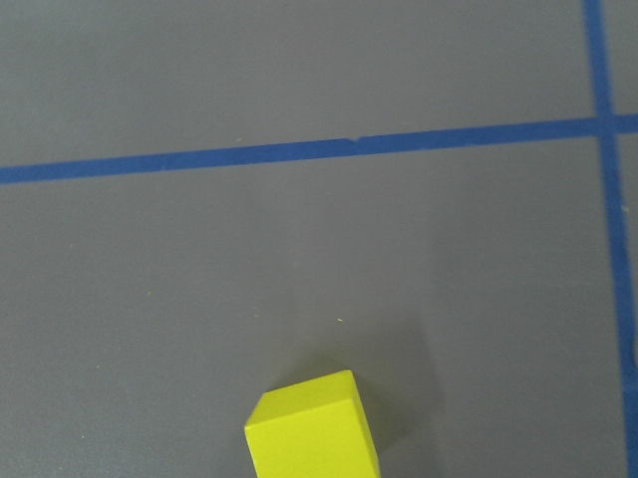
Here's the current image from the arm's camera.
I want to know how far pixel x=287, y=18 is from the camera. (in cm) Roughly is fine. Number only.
27
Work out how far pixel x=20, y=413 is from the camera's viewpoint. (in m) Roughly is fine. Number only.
0.29
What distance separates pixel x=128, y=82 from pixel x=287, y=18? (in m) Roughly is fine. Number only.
0.10
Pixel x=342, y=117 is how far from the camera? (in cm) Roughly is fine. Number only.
27
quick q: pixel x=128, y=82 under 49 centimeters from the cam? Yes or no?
Yes.
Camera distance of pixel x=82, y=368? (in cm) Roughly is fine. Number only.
28
